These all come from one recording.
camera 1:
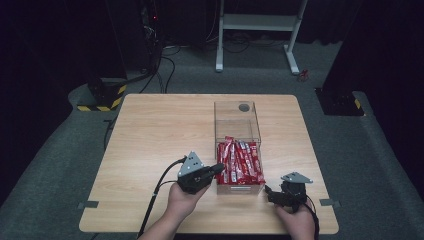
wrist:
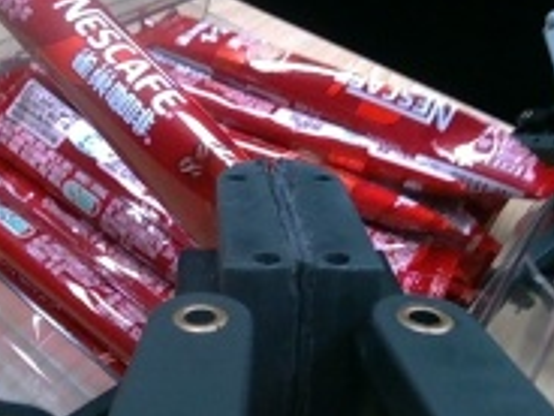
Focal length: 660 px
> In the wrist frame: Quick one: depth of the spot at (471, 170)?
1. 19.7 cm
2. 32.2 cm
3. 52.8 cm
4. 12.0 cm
1
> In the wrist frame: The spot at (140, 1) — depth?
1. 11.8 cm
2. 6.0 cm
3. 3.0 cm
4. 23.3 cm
4
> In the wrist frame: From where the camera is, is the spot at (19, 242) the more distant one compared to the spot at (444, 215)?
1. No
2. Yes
1
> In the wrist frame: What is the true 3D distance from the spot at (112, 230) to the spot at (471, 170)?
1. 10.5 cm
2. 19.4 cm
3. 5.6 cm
1
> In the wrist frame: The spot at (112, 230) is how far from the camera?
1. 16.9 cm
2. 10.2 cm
1
